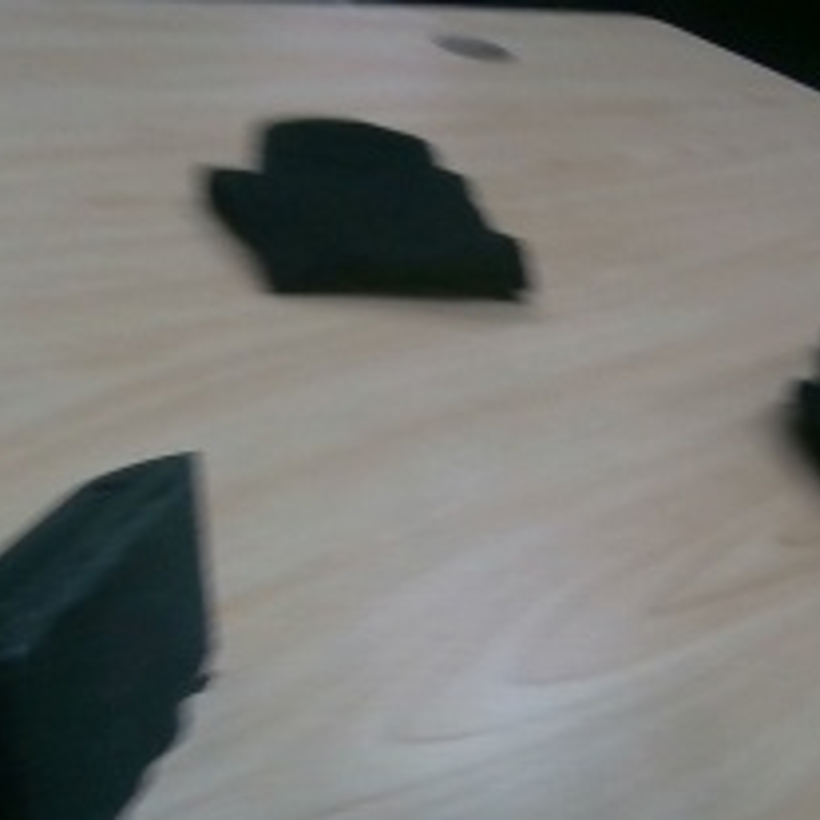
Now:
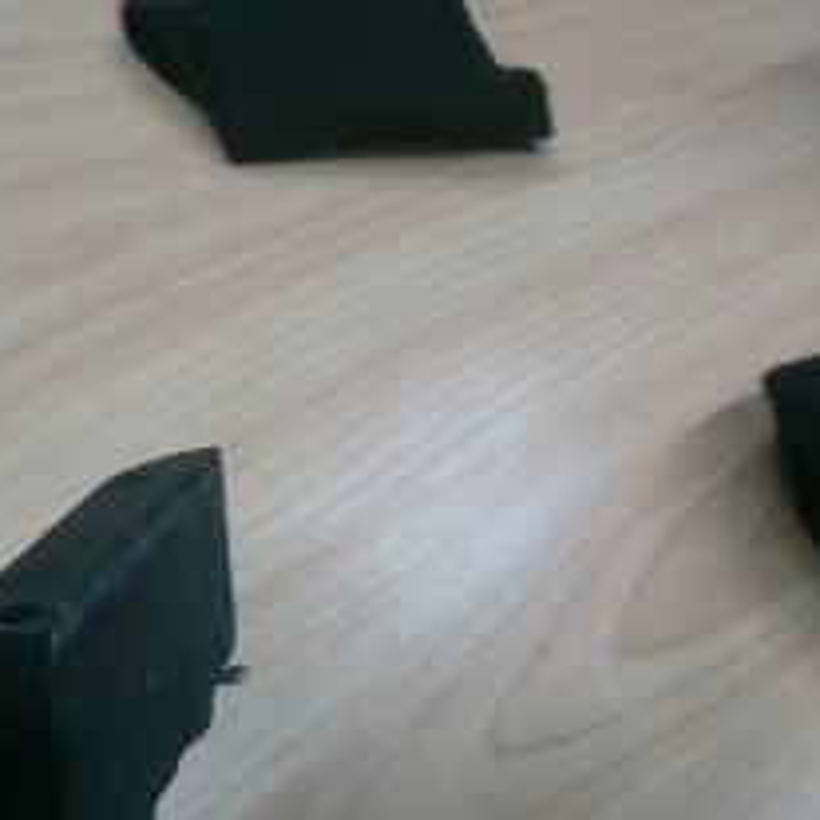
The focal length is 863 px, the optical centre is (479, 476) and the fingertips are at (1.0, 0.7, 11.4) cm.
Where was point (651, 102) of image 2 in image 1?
[628, 272]
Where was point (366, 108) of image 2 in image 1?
[380, 256]
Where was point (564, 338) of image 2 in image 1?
[521, 445]
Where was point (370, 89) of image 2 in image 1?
[385, 241]
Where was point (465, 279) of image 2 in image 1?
[443, 393]
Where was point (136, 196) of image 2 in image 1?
[191, 311]
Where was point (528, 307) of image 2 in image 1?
[496, 418]
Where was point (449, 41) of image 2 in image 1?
[455, 211]
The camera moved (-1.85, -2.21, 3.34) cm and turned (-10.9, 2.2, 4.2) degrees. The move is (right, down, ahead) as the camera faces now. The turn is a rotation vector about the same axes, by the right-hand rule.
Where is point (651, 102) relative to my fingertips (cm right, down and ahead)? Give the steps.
Same point in image 1: (628, 272)
Lens distortion: small
With the camera's turn undone = (628, 272) rotated by (10.9, -2.2, -4.2) degrees = (580, 80)
Disparity in x = 580 - 651 = -71 px
Pixels from centre = 580 - 479 = 101 px
Depth = (focal length * move right - pixels from centre * move ahead) / disparity = (863 * (-1.85) - 101 * 3.34) / (-71) = (-1596.55 - 337.34) / (-71) = -1933.89 / (-71) = 27.2 cm
Right of the camera = (x - centre x) * depth / focal length = (651 - 479) * 27.2 / 863 = 5.4 cm
Down from the camera = (y - centre y) * depth / focal length = (102 - 476) * 27.2 / 863 = -11.8 cm
Offset = (right, down, depth) - fingertips = (5.4, -11.8, 27.2) - (1.0, 0.7, 11.4) = (4.4, -12.5, 15.8) cm
Between the fingers? no
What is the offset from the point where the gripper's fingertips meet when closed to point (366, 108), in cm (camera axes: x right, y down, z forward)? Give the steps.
Same point in image 1: (380, 256)
Lens distortion: small
With the camera's turn undone = (380, 256) rotated by (10.9, -2.2, -4.2) degrees = (315, 78)
Disparity in x = 315 - 366 = -51 px
Pixels from centre = 315 - 479 = -164 px
Depth = (focal length * move right - pixels from centre * move ahead) / disparity = (863 * (-1.85) - (-164) * 3.34) / (-51) = (-1596.55 - (-547.76)) / (-51) = -1048.79 / (-51) = 20.6 cm
Right of the camera = (x - centre x) * depth / focal length = (366 - 479) * 20.6 / 863 = -2.7 cm
Down from the camera = (y - centre y) * depth / focal length = (108 - 476) * 20.6 / 863 = -8.8 cm
Offset = (right, down, depth) - fingertips = (-2.7, -8.8, 20.6) - (1.0, 0.7, 11.4) = (-3.7, -9.5, 9.2) cm
Between the fingers? no
